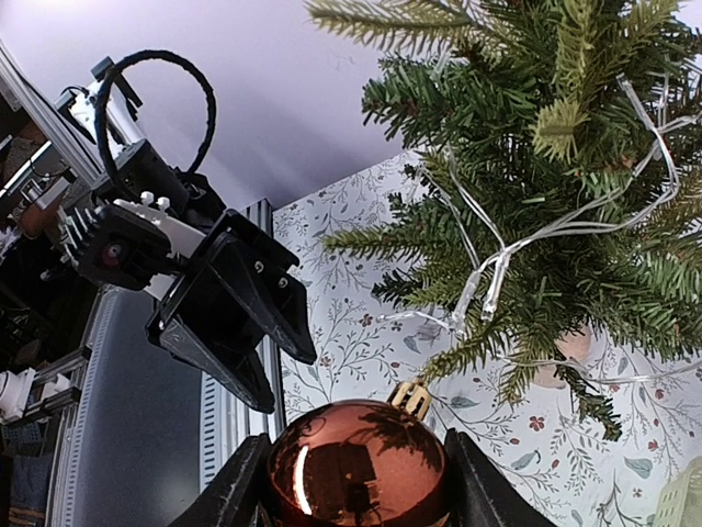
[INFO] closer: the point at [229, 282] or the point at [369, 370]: point at [229, 282]
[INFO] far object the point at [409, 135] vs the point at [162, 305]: point at [162, 305]
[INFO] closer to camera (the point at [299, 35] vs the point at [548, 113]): point at [548, 113]
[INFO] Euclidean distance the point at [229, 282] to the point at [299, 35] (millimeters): 584
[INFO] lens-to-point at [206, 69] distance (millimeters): 599
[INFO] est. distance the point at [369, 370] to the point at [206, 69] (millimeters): 591
